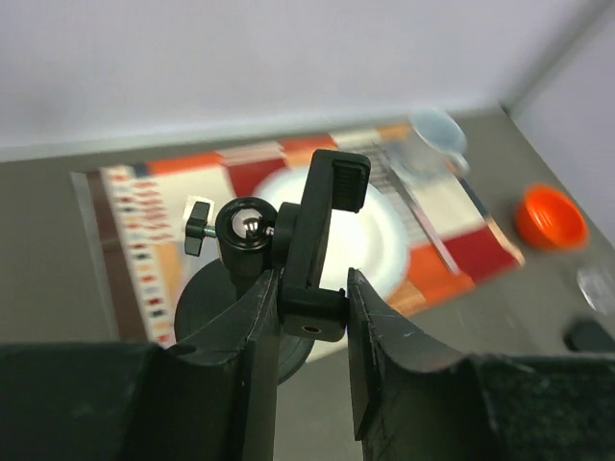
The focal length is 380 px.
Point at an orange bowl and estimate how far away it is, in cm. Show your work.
Location: (550, 221)
Edges: (515, 217), (582, 217)
Size in the image = 582 - 515 = 67 px
Actual size ≈ 11.0 cm
Distance = focal length × actual size / size in the image = 380 × 11.0 / 67 = 62.4 cm
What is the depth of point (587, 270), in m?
0.630
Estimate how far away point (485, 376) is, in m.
0.033
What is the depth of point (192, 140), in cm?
54.0
